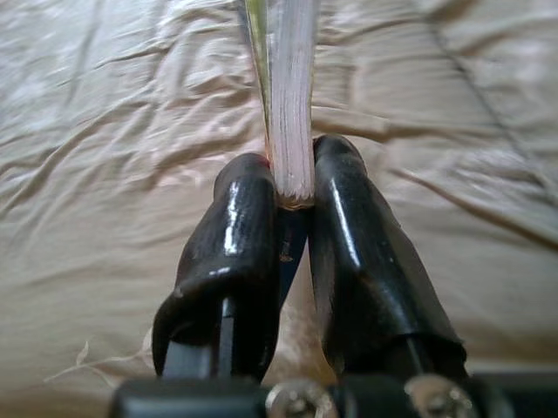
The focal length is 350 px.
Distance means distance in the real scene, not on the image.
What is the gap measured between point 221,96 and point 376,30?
23.6cm

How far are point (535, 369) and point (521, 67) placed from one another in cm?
24.5

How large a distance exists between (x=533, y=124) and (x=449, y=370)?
0.295 meters

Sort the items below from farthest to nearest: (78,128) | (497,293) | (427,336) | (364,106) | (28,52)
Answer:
(28,52)
(78,128)
(364,106)
(497,293)
(427,336)

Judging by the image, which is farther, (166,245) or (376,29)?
(376,29)

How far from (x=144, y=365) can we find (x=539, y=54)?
431 mm

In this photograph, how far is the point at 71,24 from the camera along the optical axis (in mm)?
691

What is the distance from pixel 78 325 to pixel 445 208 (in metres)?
0.367

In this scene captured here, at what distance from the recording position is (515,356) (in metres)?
0.250

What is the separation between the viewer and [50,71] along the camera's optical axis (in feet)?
2.017

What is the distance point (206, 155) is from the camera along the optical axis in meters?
0.421

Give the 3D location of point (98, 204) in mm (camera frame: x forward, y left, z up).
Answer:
(420, 214, 2)

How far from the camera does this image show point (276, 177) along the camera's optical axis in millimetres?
76

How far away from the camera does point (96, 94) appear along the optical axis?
547mm

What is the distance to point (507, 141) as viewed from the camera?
1.071 feet

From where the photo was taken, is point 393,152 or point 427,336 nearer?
point 427,336

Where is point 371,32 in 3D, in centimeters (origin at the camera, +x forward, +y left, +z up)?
(47.9, -13.6, 24.2)

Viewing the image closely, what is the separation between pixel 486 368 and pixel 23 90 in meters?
0.758

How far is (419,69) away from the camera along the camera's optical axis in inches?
16.49

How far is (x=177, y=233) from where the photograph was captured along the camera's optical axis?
1.217ft

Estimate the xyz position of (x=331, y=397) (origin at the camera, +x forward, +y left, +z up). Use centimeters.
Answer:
(5.4, -0.9, -3.0)

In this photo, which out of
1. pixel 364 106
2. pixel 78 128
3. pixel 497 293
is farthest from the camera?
pixel 78 128

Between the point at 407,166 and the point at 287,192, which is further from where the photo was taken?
the point at 407,166
